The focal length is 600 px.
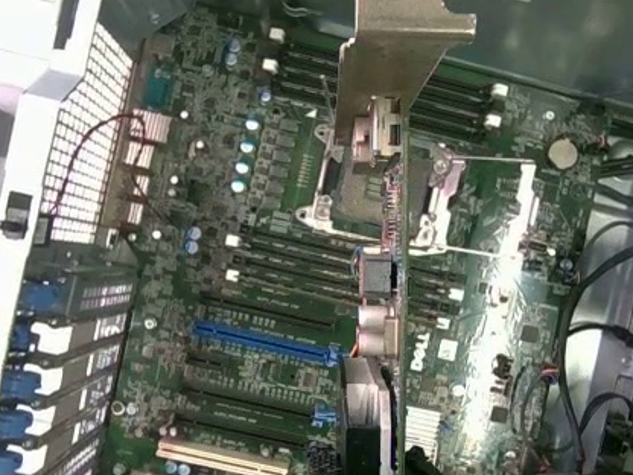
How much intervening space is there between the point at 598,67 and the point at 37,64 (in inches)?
14.42

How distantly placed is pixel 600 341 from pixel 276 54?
0.296 meters

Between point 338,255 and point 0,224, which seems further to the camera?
point 338,255

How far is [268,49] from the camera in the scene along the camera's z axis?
15.54 inches

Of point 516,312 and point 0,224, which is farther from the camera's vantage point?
point 516,312

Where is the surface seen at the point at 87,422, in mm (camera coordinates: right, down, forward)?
(-139, 112, 360)

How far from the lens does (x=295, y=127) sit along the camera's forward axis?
403 mm

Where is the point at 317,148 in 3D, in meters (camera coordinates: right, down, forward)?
(0.001, -0.058, 0.402)

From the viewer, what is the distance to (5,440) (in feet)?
0.892

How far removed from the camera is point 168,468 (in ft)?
1.276

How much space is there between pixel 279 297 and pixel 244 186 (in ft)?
0.251

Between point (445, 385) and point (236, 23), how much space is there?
0.907 ft

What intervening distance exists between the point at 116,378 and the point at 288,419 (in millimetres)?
117

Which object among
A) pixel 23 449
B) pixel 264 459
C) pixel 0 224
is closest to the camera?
pixel 0 224

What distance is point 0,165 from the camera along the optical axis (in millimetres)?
420

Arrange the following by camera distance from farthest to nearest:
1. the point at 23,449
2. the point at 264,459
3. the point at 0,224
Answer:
the point at 264,459 > the point at 23,449 > the point at 0,224

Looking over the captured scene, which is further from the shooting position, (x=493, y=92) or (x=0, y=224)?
(x=493, y=92)

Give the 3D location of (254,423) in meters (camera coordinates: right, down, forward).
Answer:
(-0.041, 0.124, 0.393)

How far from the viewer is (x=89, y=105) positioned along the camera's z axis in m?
0.295

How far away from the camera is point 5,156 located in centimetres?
42.0

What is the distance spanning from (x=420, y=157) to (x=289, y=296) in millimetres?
126

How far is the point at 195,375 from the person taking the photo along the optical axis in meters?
0.396

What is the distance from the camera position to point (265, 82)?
1.321ft
